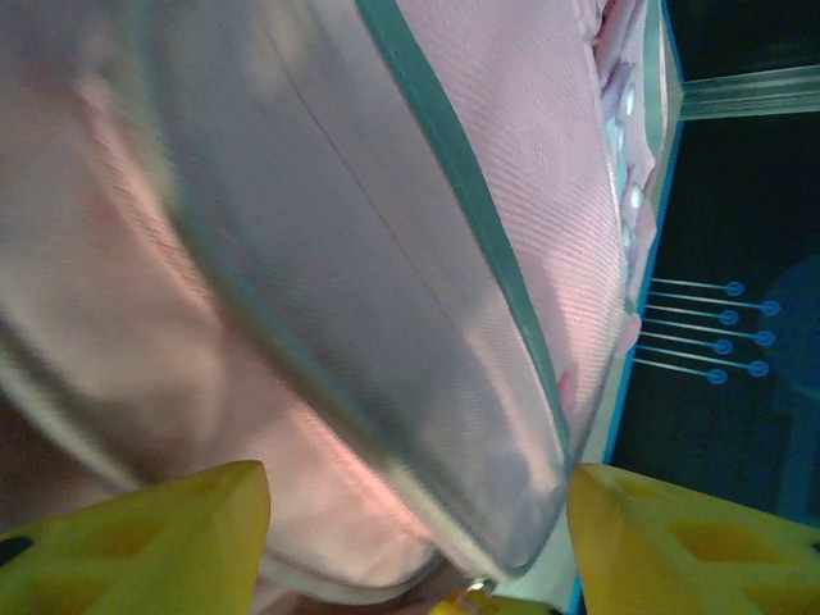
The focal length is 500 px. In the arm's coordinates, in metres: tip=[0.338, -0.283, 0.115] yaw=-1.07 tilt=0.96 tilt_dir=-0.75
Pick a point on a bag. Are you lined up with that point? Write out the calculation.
Bag: pixel (311, 231)
Where the gripper would land if lowered straight down: (283, 432)
Gap right in the picture ≈ 0.001 m
Gap up in the picture ≈ 0.047 m
Picture right, in the arm's axes = (cos(yaw), sin(yaw)) = (cos(-1.07), sin(-1.07)) = (0.480, -0.877)
Picture up, in the arm's axes = (-sin(yaw), cos(yaw)) = (0.877, 0.480)
Move = gap right × picture right + gap up × picture up = 0.001 × (0.480, -0.877) + 0.047 × (0.877, 0.480) = (0.042, 0.022) m
New position = tip + move = (0.338, -0.283) + (0.042, 0.022) = (0.380, -0.261) m
Distance to move = √(0.042² + 0.022²) = 0.047 m
Lined up (within 0.02 m)? 0.047 ≥ 0.02, so no
